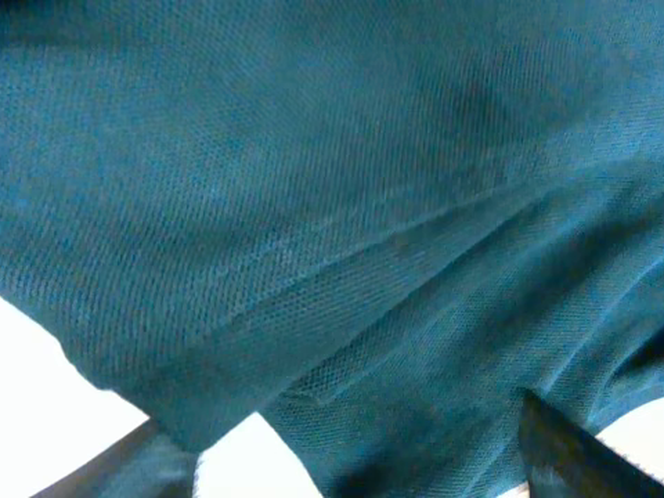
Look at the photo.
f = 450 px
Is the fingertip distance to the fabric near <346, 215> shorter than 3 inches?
yes
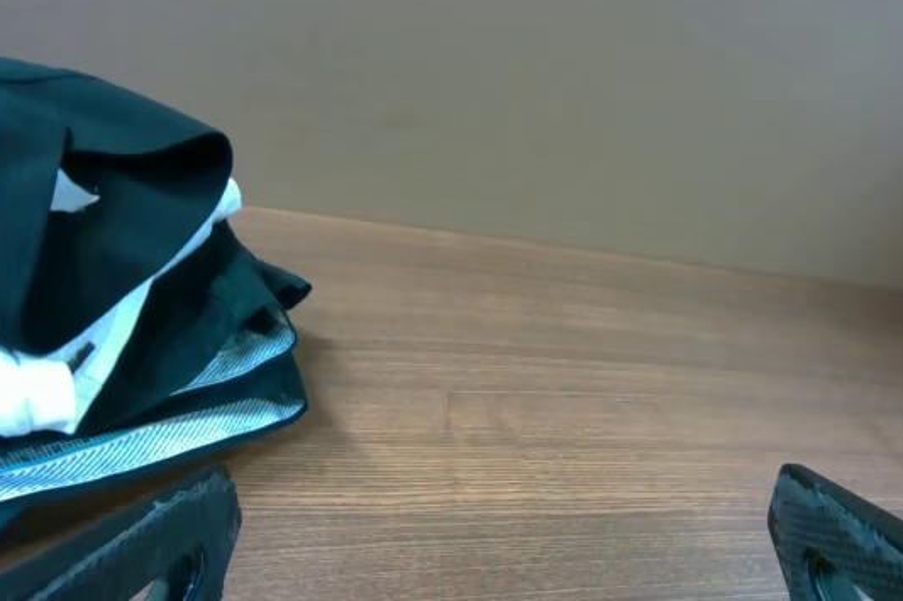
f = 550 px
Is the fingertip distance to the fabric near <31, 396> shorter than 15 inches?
yes
